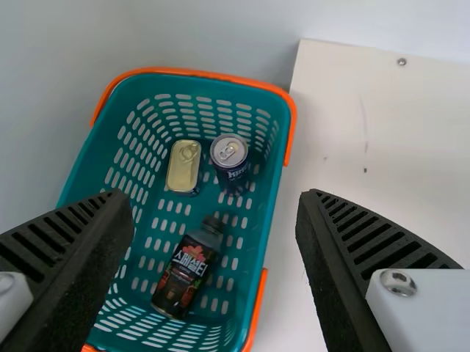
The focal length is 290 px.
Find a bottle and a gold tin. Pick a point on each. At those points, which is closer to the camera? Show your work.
Bottle: at (185, 275), depth ~ 43.5 cm
Gold tin: at (185, 157), depth ~ 52.6 cm
Depths: 43.5 < 52.6
Answer: bottle
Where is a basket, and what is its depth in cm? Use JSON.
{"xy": [150, 108], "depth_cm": 48.2}
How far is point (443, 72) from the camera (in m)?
0.456
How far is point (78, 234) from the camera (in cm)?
8.9
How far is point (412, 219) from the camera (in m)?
0.377
